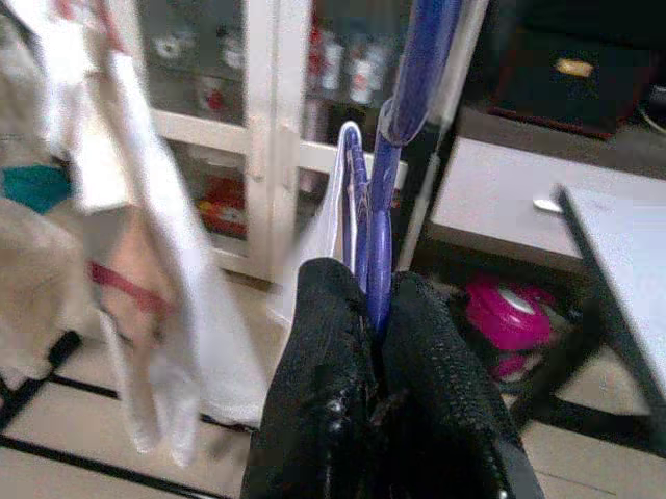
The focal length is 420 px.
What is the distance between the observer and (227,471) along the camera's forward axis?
2.761ft

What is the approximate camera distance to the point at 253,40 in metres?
0.83

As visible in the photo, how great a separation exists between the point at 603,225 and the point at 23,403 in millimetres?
1097

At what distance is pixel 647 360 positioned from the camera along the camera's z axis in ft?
0.76

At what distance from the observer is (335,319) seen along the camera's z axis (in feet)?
0.23

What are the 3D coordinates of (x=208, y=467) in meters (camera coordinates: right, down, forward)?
(-0.245, 0.454, 0.846)

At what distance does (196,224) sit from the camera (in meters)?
0.37

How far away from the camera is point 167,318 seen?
0.40 metres

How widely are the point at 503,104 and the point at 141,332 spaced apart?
804 millimetres

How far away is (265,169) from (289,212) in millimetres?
123

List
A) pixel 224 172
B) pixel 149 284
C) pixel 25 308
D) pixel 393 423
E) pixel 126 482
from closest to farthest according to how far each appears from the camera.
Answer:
pixel 393 423
pixel 149 284
pixel 25 308
pixel 126 482
pixel 224 172

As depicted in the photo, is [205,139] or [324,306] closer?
[324,306]

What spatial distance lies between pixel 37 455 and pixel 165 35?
908 mm

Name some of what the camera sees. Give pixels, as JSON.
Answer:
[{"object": "purple plastic hanger", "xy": [387, 198]}]

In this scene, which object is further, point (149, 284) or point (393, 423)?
point (149, 284)

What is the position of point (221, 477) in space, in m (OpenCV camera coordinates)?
(-0.216, 0.467, 0.832)

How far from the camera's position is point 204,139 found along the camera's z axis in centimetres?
99.6

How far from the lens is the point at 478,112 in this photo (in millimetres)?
869
